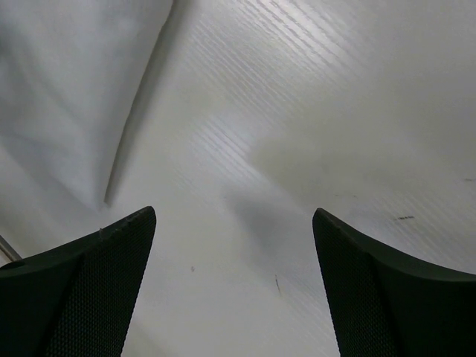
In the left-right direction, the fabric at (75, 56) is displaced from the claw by 4.1 in to the left.
